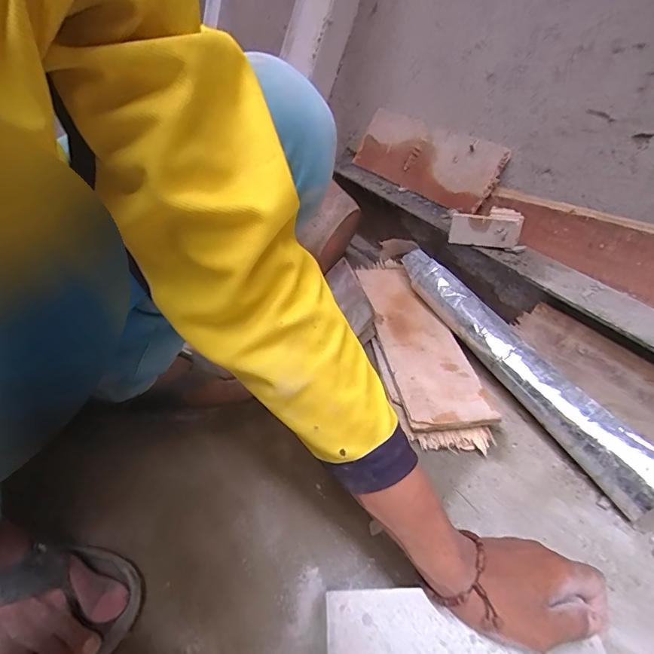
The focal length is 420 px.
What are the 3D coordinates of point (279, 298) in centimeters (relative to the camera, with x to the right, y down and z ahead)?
(-3.0, -1.8, 27.0)

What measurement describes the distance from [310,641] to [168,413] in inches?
11.78

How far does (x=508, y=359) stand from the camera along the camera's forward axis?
0.605 m

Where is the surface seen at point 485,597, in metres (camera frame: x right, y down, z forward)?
(0.110, 0.187, 0.293)

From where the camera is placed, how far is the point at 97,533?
41.7 cm

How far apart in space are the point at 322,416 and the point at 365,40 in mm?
833

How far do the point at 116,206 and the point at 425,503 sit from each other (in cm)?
28.1

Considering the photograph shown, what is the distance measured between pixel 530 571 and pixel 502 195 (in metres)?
0.589

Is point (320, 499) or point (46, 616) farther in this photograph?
point (320, 499)

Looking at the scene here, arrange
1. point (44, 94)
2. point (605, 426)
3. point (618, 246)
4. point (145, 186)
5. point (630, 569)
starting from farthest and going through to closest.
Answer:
1. point (618, 246)
2. point (605, 426)
3. point (630, 569)
4. point (145, 186)
5. point (44, 94)

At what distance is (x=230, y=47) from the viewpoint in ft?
0.766

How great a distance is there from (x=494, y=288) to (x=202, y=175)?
23.55 inches

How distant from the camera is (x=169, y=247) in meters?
0.247

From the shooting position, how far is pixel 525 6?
2.033 ft

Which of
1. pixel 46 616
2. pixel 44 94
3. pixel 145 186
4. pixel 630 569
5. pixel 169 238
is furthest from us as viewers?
pixel 630 569

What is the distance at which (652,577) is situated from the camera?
1.456 feet

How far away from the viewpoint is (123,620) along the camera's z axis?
0.366 metres

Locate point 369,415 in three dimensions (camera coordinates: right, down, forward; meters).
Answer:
(0.029, 0.061, 0.291)

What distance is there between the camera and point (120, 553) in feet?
1.349

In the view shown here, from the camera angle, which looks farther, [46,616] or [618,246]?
[618,246]

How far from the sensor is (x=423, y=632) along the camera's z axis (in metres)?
0.304

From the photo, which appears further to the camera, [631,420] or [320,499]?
[631,420]

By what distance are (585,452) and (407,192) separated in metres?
0.536
